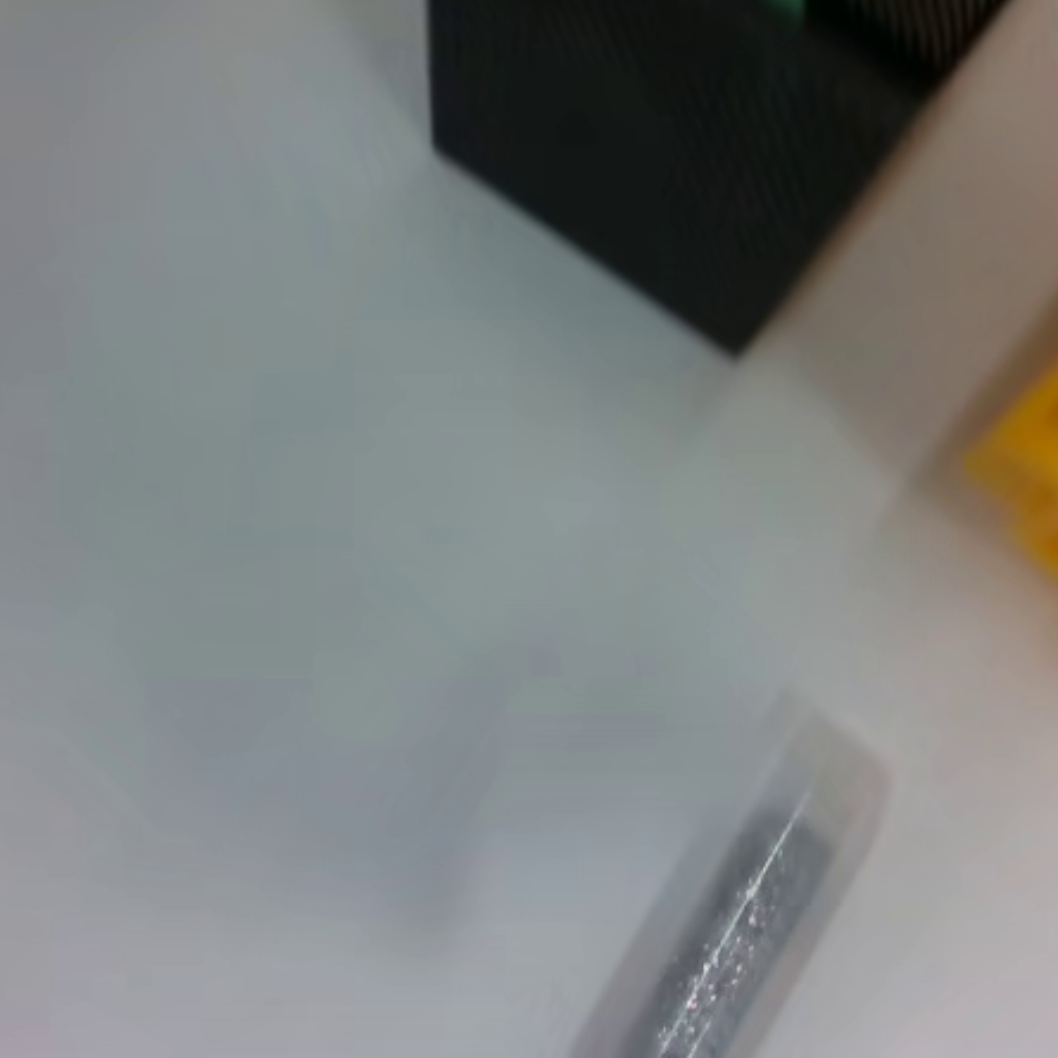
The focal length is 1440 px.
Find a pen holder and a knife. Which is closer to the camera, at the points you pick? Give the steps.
Pen holder: at (674, 110), depth ≈ 19.7 cm
Knife: at (735, 949), depth ≈ 24.3 cm
Depths: 19.7 < 24.3
Closer to the camera: pen holder
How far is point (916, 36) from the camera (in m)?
0.252
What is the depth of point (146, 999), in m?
0.239
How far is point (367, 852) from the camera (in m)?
0.245
